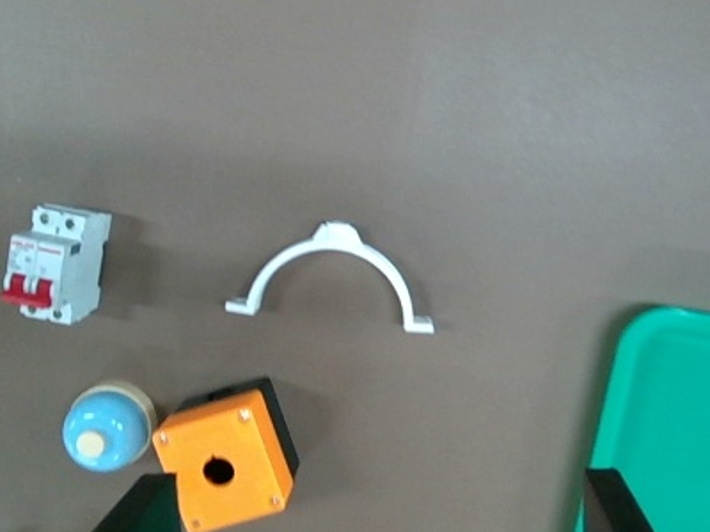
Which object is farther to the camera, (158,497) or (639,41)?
(639,41)

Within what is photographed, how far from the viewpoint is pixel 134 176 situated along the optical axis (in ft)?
1.709

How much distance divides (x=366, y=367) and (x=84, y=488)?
245mm

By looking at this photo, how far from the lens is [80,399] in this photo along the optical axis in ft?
1.749

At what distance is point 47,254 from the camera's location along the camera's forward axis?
0.470m

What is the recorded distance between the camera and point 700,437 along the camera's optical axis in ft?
1.682

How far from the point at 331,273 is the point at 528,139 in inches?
6.93

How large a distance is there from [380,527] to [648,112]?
0.379m

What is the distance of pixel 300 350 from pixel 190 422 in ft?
0.311

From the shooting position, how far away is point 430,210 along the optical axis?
503 mm

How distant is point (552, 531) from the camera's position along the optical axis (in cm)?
53.9

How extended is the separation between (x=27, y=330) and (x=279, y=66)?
0.279 metres

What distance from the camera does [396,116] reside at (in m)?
0.493

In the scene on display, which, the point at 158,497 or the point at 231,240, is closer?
the point at 158,497

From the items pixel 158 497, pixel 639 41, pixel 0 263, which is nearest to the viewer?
pixel 158 497

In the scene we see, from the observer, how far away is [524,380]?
519mm

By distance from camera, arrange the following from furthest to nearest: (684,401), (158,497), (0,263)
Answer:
1. (0,263)
2. (684,401)
3. (158,497)

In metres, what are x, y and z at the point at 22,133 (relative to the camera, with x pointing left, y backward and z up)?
(0.242, -0.523, 0.098)

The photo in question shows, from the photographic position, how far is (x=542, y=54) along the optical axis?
1.554ft

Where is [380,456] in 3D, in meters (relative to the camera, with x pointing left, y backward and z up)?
(-0.021, -0.542, -0.148)

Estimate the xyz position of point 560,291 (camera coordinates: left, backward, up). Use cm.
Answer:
(-15.4, -50.4, -1.9)

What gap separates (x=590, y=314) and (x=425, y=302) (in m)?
0.125

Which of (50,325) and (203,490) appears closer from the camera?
(203,490)
